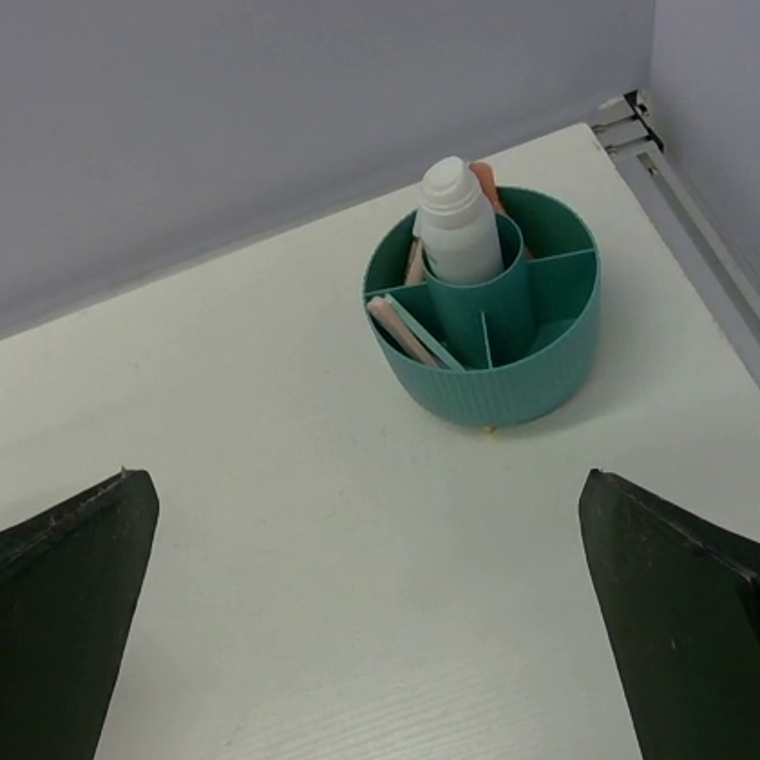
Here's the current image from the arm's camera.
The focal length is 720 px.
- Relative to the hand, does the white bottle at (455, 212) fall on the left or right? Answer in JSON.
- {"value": "right"}
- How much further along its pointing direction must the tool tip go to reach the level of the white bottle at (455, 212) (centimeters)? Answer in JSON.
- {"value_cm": 23.9}
